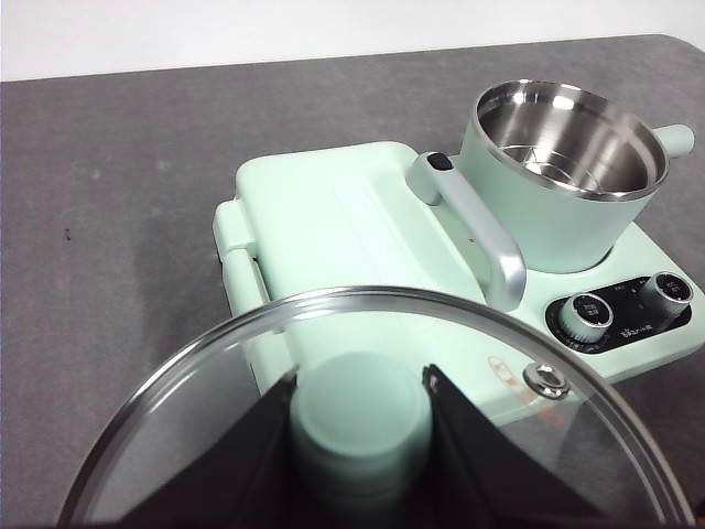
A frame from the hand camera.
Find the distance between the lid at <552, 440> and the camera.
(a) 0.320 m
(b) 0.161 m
(b) 0.161 m
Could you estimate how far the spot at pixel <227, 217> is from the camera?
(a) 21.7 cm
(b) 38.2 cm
(b) 38.2 cm
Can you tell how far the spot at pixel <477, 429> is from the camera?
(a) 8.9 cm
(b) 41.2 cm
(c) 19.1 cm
(a) 8.9 cm
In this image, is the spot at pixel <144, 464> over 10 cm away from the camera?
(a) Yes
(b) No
(a) Yes
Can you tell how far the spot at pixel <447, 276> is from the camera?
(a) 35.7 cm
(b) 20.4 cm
(a) 35.7 cm
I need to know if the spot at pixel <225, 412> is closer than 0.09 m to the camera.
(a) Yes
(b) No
(b) No
